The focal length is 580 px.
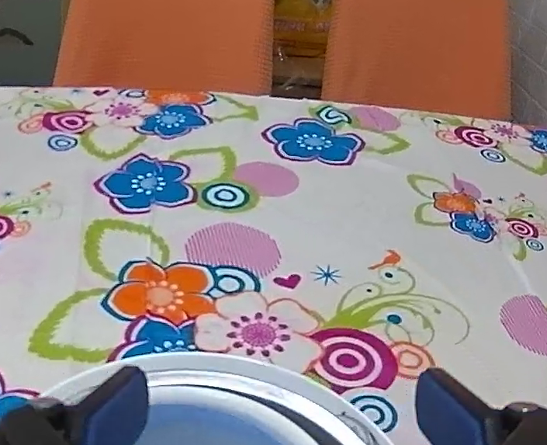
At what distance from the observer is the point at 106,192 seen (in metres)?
0.423

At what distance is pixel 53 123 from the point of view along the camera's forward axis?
496mm

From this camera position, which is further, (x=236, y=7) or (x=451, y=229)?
(x=236, y=7)

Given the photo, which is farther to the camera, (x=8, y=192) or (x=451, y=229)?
(x=451, y=229)

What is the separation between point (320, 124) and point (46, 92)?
0.284 meters

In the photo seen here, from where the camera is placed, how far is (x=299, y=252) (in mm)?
393

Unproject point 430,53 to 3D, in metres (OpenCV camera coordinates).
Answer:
(0.289, -0.313, 1.012)

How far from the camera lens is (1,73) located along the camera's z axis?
1491 millimetres

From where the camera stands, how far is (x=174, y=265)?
36.5cm

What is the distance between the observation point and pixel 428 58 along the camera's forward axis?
1.014 meters

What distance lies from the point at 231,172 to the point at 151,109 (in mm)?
128

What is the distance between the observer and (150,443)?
0.629 feet

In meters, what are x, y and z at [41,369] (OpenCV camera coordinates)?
(-0.123, 0.077, 0.281)

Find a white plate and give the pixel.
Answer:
(378, 443)

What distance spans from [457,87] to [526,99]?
28.5cm

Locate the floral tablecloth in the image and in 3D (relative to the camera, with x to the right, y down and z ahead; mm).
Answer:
[269,225], at (-3, 2, 412)

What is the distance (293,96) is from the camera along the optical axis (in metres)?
1.231

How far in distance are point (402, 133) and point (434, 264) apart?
0.208 m

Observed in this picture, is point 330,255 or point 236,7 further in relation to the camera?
point 236,7
